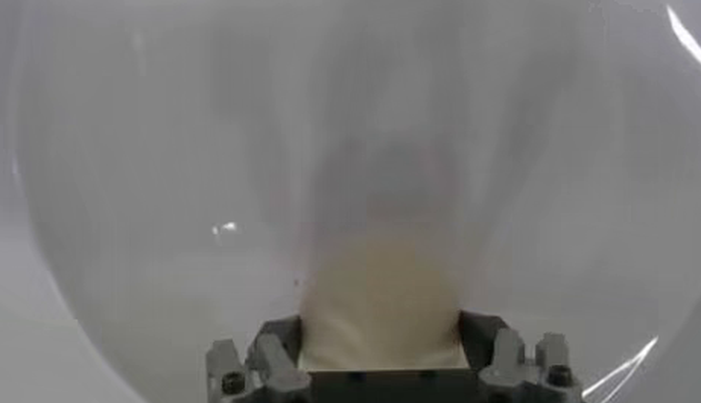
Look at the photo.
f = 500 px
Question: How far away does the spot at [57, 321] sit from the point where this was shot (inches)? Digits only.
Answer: 9.1

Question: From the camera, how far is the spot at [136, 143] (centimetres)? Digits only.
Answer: 21.8

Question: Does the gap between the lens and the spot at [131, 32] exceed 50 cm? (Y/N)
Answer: N

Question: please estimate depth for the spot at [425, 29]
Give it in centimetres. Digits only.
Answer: 23.0

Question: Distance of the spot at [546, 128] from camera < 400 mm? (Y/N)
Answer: Y

